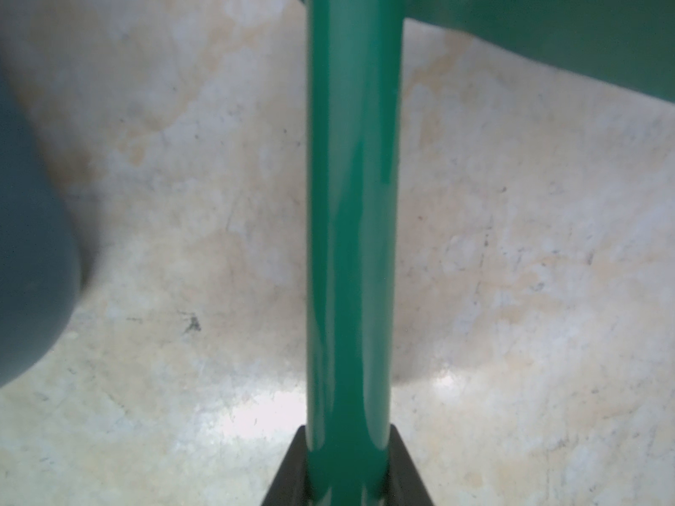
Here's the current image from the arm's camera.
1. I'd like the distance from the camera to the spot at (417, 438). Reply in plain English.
Roughly 11.2 cm.
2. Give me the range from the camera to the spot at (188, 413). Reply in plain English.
Depth: 11.2 cm.
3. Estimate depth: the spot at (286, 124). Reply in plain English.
9.2 cm, roughly.
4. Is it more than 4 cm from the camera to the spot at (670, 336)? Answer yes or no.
Yes.
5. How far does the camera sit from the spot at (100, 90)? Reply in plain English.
It's about 9.2 cm away.
